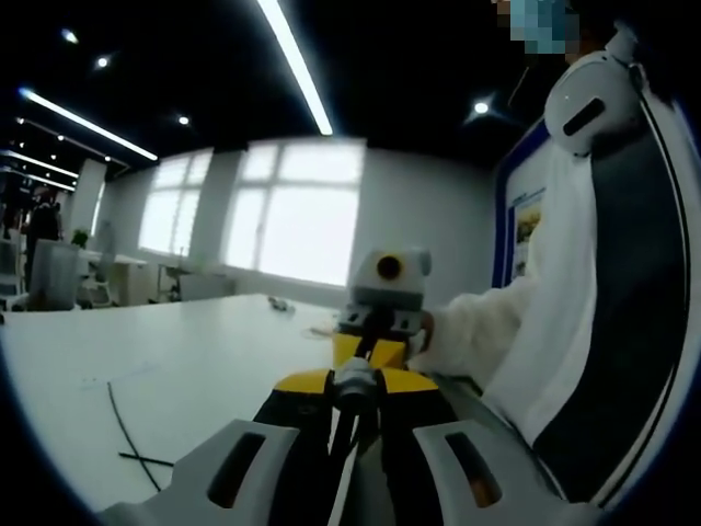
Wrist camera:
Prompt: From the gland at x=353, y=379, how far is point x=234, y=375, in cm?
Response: Close to 64.3 centimetres.

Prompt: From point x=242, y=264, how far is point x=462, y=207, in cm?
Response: Close to 267.3 centimetres.

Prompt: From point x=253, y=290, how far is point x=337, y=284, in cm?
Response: Close to 103.4 centimetres.

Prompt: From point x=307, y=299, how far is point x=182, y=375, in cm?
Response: Close to 205.3 centimetres.

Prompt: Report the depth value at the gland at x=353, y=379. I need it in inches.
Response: Close to 3.8 inches.

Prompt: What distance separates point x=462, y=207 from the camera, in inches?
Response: I'd say 92.4 inches.

